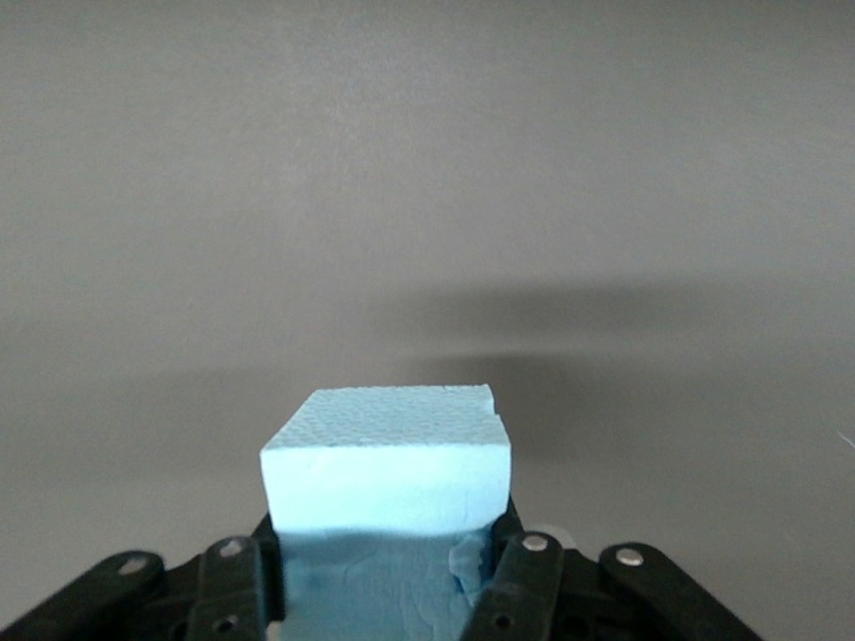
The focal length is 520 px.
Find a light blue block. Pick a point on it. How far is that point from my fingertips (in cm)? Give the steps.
Where the fingertips would meet: at (399, 521), depth: about 16.4 cm
Light blue block: at (388, 480), depth: about 11.5 cm
Forward = object depth - fingertip depth = 11.5 - 16.4 = -4.9 cm
Right of the fingertips: about 0.1 cm
Down from the fingertips: about -2.8 cm
Total distance = sqrt(forward^2 + right^2 + down^2) = sqrt((-4.9)^2 + 0.1^2 + (-2.8)^2) = 5.6 cm
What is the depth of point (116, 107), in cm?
29.5
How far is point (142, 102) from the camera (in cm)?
29.4
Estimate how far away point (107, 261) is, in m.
0.313
